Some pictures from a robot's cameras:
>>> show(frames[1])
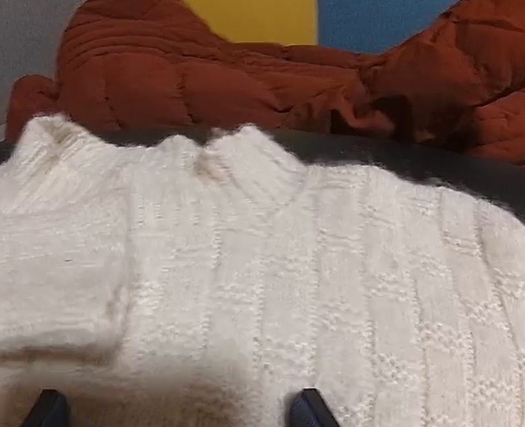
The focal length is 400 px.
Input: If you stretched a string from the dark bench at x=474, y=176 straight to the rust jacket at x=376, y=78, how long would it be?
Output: 9.4 cm
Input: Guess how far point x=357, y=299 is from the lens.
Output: 13.3 cm
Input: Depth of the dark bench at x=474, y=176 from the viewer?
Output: 23.4 cm
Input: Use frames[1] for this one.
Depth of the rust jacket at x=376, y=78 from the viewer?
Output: 26.7 cm
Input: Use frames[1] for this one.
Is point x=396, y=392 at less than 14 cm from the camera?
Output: yes
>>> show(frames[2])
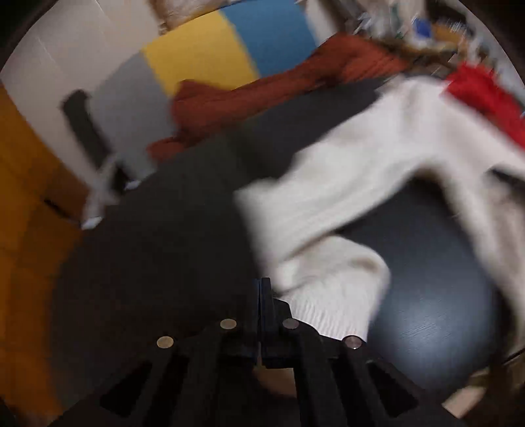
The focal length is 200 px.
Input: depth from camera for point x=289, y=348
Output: 6.8 cm
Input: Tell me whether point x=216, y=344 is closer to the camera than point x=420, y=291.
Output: yes
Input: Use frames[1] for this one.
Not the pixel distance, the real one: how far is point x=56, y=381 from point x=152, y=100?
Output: 34.3 cm
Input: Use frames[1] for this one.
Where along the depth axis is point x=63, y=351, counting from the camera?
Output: 10.5 cm
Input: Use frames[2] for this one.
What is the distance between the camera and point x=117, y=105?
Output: 63.1 cm
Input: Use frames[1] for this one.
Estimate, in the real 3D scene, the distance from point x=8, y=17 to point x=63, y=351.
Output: 86.7 cm
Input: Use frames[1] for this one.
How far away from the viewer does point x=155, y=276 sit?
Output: 13.5 cm
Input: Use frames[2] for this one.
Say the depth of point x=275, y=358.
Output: 6.4 cm
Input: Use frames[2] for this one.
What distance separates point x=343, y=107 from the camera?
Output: 29.6 cm
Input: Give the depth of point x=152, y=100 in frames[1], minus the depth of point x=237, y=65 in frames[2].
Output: -22.5 cm
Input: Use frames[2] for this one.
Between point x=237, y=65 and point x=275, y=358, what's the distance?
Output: 90.4 cm
